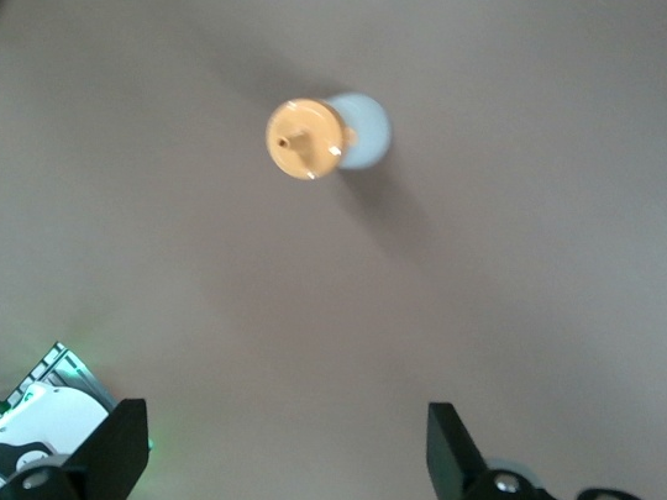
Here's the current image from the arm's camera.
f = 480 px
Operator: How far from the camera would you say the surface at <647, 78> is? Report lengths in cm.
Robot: 39.5 cm
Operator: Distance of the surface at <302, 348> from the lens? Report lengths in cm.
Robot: 55.1 cm
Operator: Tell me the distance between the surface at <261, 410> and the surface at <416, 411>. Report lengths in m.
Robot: 0.190 m
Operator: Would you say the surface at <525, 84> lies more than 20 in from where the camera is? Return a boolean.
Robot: False
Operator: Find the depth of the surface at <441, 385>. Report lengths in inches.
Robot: 20.4 in
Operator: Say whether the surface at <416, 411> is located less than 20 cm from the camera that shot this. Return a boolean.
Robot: False
